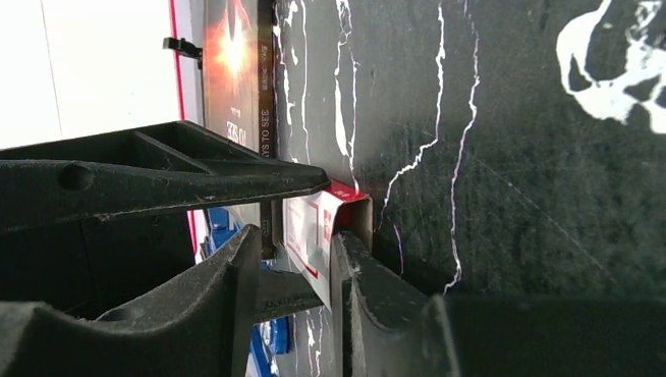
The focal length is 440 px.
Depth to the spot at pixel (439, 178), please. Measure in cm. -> Around 10.3 centimetres
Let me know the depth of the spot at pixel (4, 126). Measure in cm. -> Around 77.3 centimetres
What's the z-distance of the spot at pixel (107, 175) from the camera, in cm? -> Around 13.6 centimetres
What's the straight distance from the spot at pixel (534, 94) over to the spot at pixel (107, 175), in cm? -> Around 12.2 centimetres
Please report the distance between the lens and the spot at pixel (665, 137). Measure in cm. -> Around 5.6 centimetres
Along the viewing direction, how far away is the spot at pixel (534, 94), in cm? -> Around 7.5 centimetres
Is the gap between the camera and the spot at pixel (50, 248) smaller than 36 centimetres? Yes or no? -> Yes
